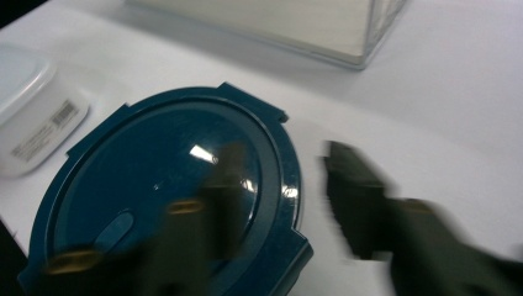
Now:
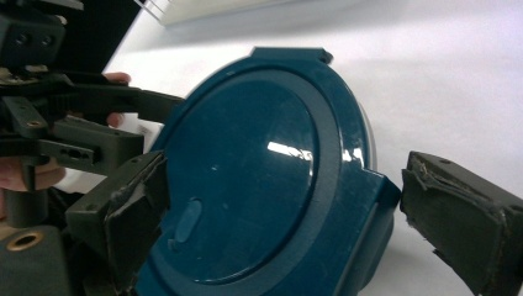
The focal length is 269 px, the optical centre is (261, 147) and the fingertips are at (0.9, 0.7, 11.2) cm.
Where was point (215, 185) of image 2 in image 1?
[151, 202]
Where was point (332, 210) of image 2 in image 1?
[259, 257]
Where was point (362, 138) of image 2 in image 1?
[297, 199]
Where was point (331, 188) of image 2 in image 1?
[262, 236]
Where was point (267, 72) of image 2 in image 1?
[228, 109]
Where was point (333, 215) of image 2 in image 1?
[259, 261]
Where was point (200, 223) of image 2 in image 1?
[125, 238]
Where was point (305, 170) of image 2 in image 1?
[246, 210]
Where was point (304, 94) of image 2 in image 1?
[257, 143]
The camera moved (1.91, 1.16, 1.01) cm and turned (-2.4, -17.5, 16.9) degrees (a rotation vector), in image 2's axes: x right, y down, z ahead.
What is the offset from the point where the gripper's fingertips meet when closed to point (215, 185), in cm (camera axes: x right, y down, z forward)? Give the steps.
Same point in image 1: (151, 202)
Lens distortion: small
Without the rotation = (151, 202) rotated by (2.4, 17.5, -16.9) degrees = (255, 203)
Disparity in x = 255 - 215 = 40 px
Pixels from centre = 255 - 261 = -6 px
Depth = (focal length × move right - pixels from centre × move ahead) / disparity = (269 × 1.91 - (-6) × 1.01) / 40 = (513.79 - (-6.06)) / 40 = 519.85 / 40 = 13.0 cm
Right of the camera = (x - centre x) × depth / focal length = (215 - 261) × 13.0 / 269 = -2.2 cm
Down from the camera = (y - centre y) × depth / focal length = (185 - 147) × 13.0 / 269 = 1.8 cm
From the fingertips = (right, down, depth) - fingertips = (-2.2, 1.8, 13.0) - (0.9, 0.7, 11.2) = (-3.1, 1.1, 1.8) cm
Between the fingers? maybe
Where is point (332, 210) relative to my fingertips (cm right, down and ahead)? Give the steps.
Same point in image 1: (259, 257)
Lens distortion: small
Without the rotation = (259, 257) rotated by (2.4, 17.5, -16.9) degrees = (375, 234)
Disparity in x = 375 - 332 = 43 px
Pixels from centre = 375 - 261 = 114 px
Depth = (focal length × move right - pixels from centre × move ahead) / disparity = (269 × 1.91 - 114 × 1.01) / 43 = (513.79 - 115.14) / 43 = 398.65 / 43 = 9.3 cm
Right of the camera = (x - centre x) × depth / focal length = (332 - 261) × 9.3 / 269 = 2.5 cm
Down from the camera = (y - centre y) × depth / focal length = (210 - 147) × 9.3 / 269 = 2.2 cm
From the fingertips = (right, down, depth) - fingertips = (2.5, 2.2, 9.3) - (0.9, 0.7, 11.2) = (1.6, 1.5, -1.9) cm
Between the fingers? yes
